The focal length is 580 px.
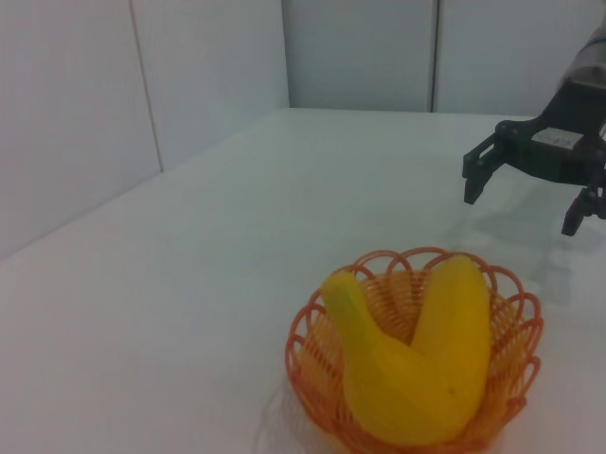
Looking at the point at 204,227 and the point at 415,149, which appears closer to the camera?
the point at 204,227

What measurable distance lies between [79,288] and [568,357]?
359 millimetres

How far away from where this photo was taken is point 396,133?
793 mm

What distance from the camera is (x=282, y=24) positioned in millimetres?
928

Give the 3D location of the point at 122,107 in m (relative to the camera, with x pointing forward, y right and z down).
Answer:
(0.628, -0.188, -0.133)

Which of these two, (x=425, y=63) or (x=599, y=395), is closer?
(x=599, y=395)

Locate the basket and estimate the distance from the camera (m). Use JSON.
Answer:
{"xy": [516, 331], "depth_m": 0.335}

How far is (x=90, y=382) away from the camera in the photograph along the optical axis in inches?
14.19

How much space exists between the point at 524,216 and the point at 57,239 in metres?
0.437

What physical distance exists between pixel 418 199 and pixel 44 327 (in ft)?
1.186

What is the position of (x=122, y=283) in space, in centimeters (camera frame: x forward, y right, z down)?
(47.0, -14.1, 4.4)

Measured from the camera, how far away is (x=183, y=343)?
0.390 metres

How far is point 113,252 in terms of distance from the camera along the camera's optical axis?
52.3 centimetres

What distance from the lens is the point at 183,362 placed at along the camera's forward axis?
0.372m

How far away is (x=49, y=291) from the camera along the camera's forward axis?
46.6cm

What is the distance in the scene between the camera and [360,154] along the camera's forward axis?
2.372 feet

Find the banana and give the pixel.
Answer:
(417, 364)

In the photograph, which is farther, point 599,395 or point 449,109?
point 449,109

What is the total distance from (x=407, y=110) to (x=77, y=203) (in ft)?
1.766
